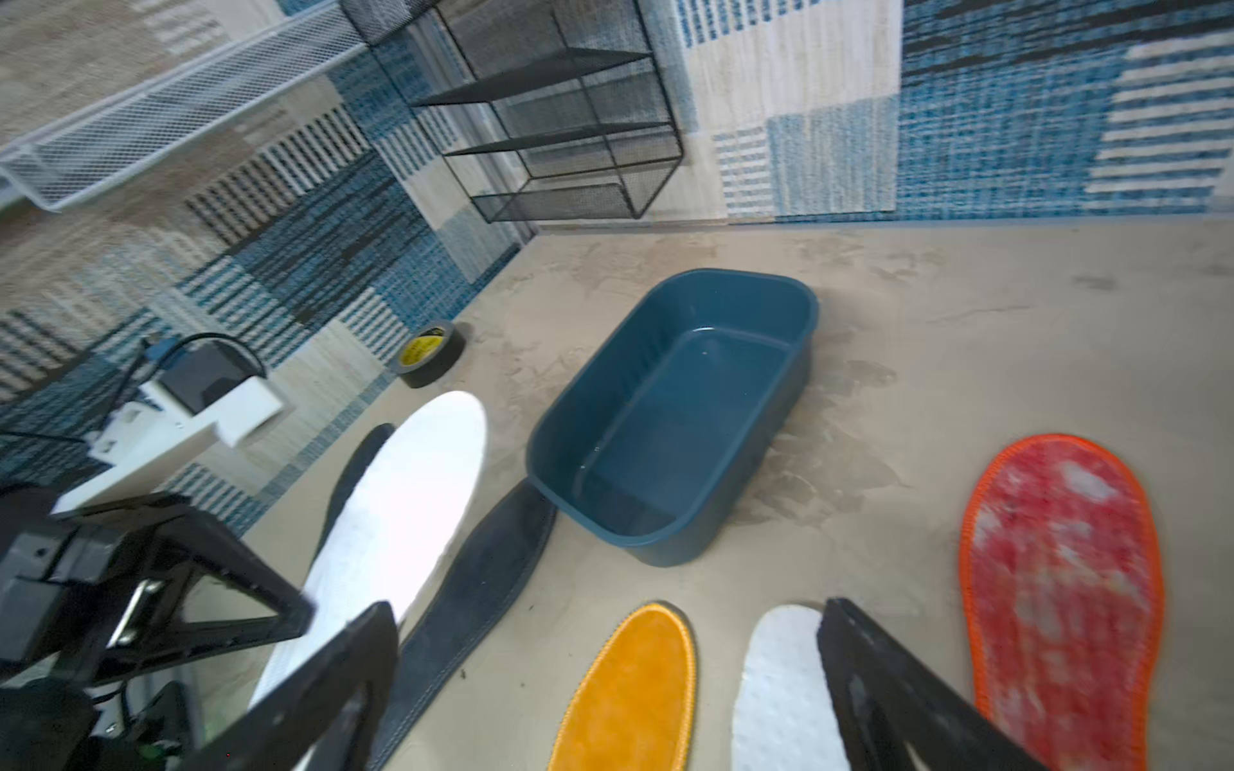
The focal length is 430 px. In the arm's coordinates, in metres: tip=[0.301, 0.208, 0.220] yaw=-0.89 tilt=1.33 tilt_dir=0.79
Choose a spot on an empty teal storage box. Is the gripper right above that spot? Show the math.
Empty teal storage box: pixel (675, 414)
Where the gripper would land: below the image
Error right in the image ≈ -0.020 m
Error up in the image ≈ 0.243 m
Image right, in the arm's axes = (cos(yaw), sin(yaw)) = (cos(-0.89), sin(-0.89)) = (0.629, -0.777)
Image up, in the arm's axes = (-sin(yaw), cos(yaw)) = (0.777, 0.629)
Move = error right · image right + error up · image up = -0.020 · (0.629, -0.777) + 0.243 · (0.777, 0.629) = (0.176, 0.168) m
Goal = tip + move = (0.301, 0.208) + (0.176, 0.168) = (0.477, 0.376) m
Distance to move = √(0.176² + 0.168²) = 0.243 m
Lined up (within 0.02 m)? 0.243 ≥ 0.02, so no
